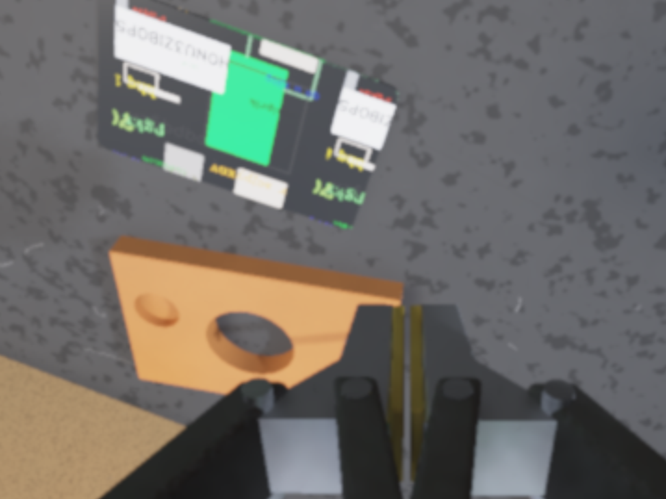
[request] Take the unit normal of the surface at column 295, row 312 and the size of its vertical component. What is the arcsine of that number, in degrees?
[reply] approx. 90°
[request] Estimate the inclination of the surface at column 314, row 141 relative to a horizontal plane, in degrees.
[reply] approx. 0°
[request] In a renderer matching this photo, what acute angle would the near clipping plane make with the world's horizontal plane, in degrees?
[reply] approx. 40°
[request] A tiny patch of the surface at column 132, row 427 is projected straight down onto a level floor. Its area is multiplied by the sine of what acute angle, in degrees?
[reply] approx. 0°
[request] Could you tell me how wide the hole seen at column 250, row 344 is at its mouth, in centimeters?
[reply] approx. 3 centimeters
